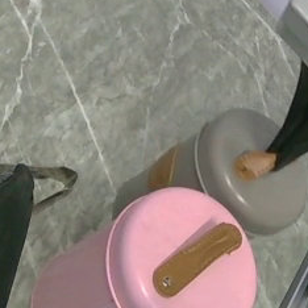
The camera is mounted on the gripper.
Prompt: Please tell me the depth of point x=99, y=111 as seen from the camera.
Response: 55.0 cm

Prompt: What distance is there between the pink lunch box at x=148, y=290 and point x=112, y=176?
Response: 22.6 cm

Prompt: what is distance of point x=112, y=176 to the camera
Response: 52.6 cm

